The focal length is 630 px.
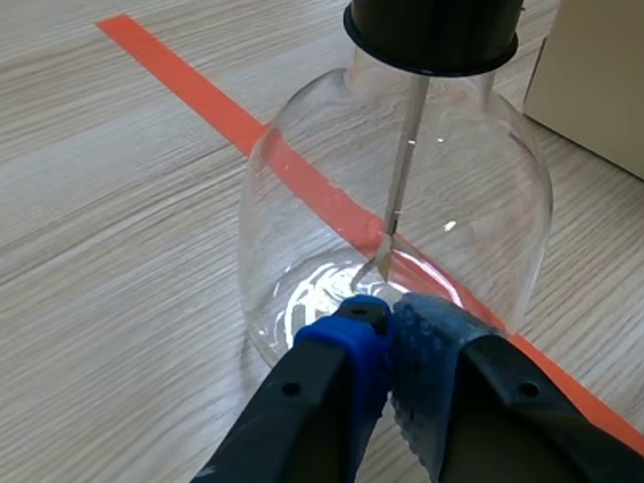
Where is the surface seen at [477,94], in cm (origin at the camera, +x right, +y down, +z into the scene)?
(3.5, -3.3, 14.4)

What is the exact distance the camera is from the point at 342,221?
0.507ft

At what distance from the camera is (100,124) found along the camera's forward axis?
306 mm

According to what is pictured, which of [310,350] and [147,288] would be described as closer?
[310,350]

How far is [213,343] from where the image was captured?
0.732 ft

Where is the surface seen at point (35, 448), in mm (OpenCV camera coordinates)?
(-90, 66, 194)

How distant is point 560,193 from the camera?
0.285 metres

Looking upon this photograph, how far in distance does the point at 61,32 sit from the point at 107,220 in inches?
6.11

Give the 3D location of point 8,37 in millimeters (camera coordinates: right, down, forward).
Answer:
(-170, -111, 355)

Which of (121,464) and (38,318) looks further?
(38,318)

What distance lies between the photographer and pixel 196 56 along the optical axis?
0.349 meters

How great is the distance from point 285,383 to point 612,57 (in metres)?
0.246

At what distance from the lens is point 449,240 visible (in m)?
0.155

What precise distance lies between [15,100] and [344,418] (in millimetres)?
280

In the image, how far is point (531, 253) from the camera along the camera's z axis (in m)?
0.171

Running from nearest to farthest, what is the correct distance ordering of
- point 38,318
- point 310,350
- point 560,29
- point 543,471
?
point 543,471
point 310,350
point 38,318
point 560,29

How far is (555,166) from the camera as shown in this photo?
297mm

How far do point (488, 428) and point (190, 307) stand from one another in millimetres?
161

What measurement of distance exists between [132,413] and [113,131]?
151 millimetres

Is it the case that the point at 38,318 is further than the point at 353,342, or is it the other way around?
the point at 38,318

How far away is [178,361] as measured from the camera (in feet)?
0.713

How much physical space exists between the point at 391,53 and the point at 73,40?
0.275m

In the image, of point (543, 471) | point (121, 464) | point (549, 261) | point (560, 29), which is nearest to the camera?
point (543, 471)
